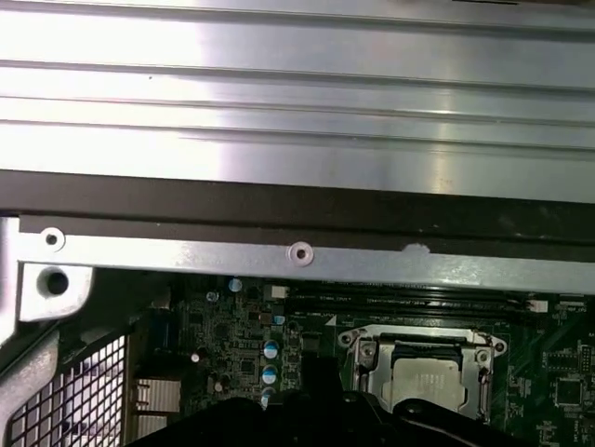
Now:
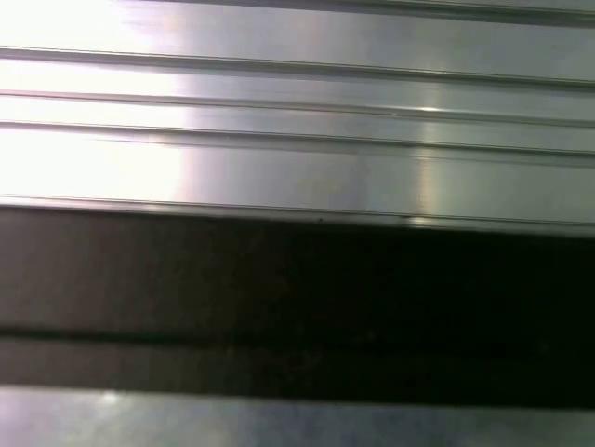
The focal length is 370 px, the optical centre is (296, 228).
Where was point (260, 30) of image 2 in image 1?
[401, 55]
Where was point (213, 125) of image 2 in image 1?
[361, 131]
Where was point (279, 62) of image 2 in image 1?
[416, 81]
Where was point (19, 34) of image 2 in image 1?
[207, 59]
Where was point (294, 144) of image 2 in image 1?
[423, 147]
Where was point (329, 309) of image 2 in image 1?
hidden
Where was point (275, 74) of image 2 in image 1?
[412, 91]
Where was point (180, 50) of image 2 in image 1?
[337, 71]
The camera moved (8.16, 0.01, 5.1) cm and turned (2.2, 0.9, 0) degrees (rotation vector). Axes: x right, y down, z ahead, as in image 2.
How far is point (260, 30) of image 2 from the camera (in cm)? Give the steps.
In image 1: (401, 55)
Lens distortion: small
With the camera's turn undone = (401, 55) rotated by (-2.2, -0.9, 0) degrees = (393, 73)
Disparity in x = 393 - 260 = 133 px
Pixels from centre = 393 - 296 = 97 px
Depth = (focal length * move right - pixels from centre * move ahead) / disparity = (370 * 8.16 - 97 * 5.1) / 133 = (3019.2 - 494.7) / 133 = 2524.5 / 133 = 19.0 cm
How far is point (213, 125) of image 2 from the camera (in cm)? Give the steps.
In image 1: (361, 131)
Lens distortion: small
With the camera's turn undone = (361, 131) rotated by (-2.2, -0.9, 0) degrees = (354, 146)
Disparity in x = 354 - 213 = 141 px
Pixels from centre = 354 - 296 = 58 px
Depth = (focal length * move right - pixels from centre * move ahead) / disparity = (370 * 8.16 - 58 * 5.1) / 141 = (3019.2 - 295.8) / 141 = 2723.4 / 141 = 19.3 cm
